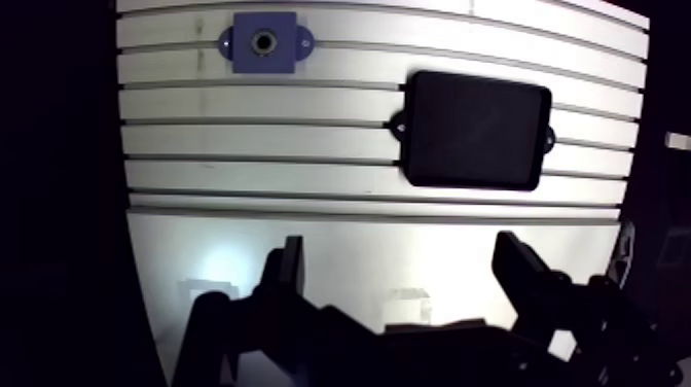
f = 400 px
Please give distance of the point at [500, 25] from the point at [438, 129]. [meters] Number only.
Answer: 0.170
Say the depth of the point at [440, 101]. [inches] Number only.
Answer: 19.0
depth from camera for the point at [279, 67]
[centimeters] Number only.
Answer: 44.6
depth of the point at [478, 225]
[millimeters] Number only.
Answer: 541
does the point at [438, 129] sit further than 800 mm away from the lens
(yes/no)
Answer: no
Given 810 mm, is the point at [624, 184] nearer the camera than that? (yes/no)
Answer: yes
